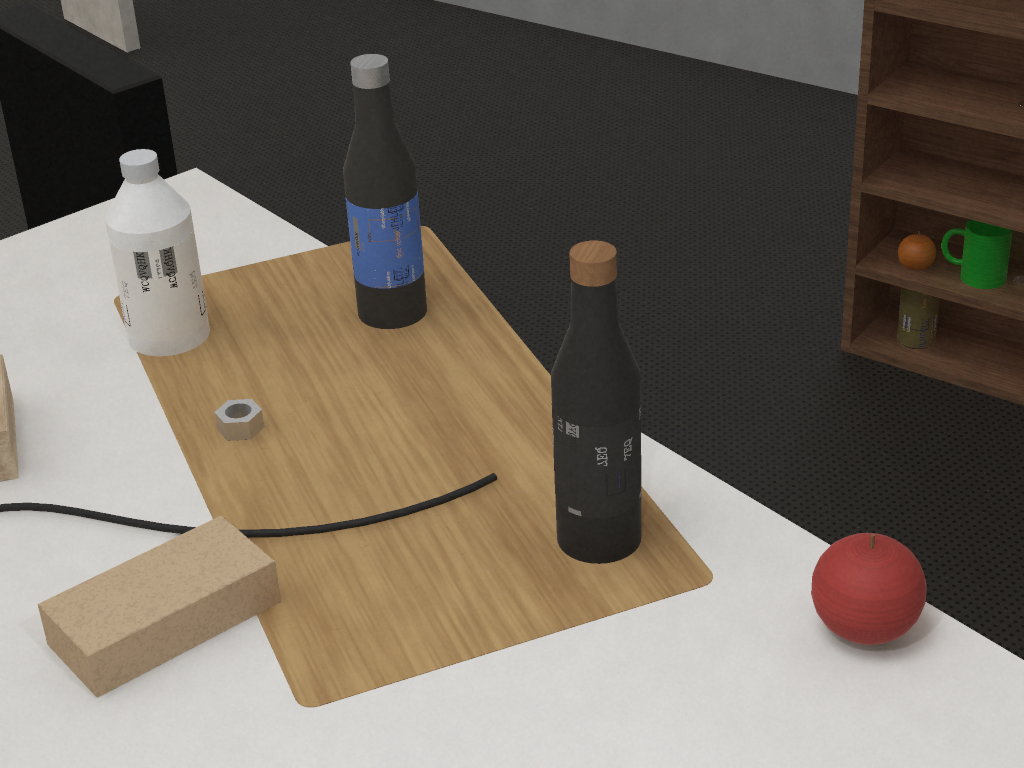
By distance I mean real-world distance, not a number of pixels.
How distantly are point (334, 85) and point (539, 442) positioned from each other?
2.979 m

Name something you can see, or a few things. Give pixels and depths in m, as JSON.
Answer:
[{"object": "nut", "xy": [239, 419], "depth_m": 1.380}, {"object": "box", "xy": [159, 604], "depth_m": 1.166}]

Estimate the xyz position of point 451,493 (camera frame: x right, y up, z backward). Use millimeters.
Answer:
(-44, -80, -1306)

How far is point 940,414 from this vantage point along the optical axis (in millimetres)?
2965

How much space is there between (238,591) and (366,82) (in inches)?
17.37

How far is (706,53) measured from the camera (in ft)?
13.873

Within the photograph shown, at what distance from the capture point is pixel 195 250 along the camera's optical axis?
4.843 feet

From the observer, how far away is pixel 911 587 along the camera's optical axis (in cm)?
112.5

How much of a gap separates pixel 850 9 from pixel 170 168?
1.899 metres

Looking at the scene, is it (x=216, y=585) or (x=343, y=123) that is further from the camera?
(x=343, y=123)

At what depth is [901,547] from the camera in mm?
1142

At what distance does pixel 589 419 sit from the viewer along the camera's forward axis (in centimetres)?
117.4

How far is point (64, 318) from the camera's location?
155.6 centimetres

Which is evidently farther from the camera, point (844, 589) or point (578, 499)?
point (578, 499)

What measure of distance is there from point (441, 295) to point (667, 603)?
1.490 feet

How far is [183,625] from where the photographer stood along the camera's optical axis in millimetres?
1170

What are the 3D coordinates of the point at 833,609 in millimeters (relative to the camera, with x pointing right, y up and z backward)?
(204, -143, -1131)

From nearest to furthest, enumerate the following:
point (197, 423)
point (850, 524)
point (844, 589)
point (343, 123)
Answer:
point (844, 589) < point (197, 423) < point (850, 524) < point (343, 123)
